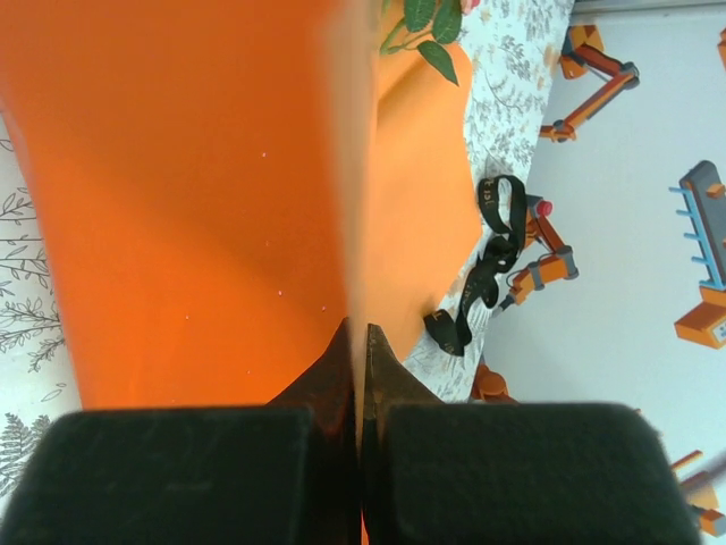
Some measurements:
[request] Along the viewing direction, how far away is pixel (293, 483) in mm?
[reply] ~33 mm
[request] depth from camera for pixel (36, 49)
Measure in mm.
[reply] ~181 mm
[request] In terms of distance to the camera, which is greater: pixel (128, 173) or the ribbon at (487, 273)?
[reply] the ribbon at (487, 273)
